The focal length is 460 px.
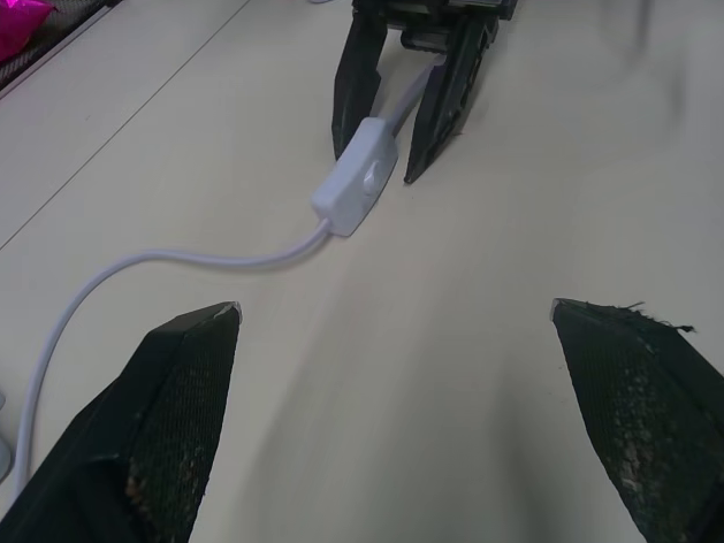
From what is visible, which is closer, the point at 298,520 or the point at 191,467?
the point at 191,467

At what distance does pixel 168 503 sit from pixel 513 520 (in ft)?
0.36

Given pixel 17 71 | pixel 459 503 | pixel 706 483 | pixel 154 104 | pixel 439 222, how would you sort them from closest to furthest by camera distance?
pixel 706 483 < pixel 459 503 < pixel 439 222 < pixel 154 104 < pixel 17 71

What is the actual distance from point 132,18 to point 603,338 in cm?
49.8

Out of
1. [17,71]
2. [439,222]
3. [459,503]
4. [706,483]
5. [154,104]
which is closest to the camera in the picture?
[706,483]

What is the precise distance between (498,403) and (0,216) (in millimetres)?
324

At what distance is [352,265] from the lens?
20.3cm

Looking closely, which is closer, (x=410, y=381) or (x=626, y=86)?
(x=410, y=381)

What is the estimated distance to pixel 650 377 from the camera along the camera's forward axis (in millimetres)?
69

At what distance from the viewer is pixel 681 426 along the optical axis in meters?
0.06

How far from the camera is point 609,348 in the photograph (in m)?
0.08

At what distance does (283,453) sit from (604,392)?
11.8 cm

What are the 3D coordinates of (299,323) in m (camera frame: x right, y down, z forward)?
(-0.026, 0.022, 0.193)

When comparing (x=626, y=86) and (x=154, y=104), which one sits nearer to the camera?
(x=626, y=86)

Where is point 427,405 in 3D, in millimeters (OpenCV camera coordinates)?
(23, 48, 161)

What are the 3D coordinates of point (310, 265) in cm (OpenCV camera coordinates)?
(-2.4, -0.3, 20.9)

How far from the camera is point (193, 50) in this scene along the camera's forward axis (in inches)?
14.19

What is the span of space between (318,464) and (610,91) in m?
0.22

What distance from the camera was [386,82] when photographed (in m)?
0.27

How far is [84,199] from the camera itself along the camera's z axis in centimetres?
28.0

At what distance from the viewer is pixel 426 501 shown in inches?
5.68

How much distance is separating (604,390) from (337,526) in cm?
10.3

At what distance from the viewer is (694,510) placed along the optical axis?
0.06 metres
